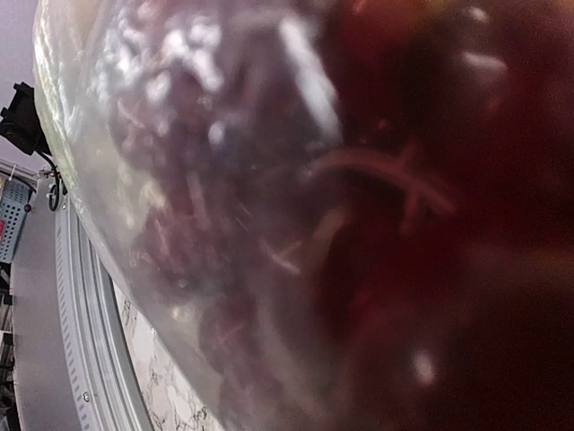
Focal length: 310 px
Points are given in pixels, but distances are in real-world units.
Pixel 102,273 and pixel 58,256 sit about 0.167 m from each other.
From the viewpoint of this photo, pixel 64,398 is 0.257 m away.
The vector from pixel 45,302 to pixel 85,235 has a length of 0.168 m.
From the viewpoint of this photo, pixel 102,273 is 0.258 m away.
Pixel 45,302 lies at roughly 0.353 m from the camera.
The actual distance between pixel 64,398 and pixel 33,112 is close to 0.396 m.
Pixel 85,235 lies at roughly 0.308 m from the camera.
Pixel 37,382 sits 0.326 m from the camera.
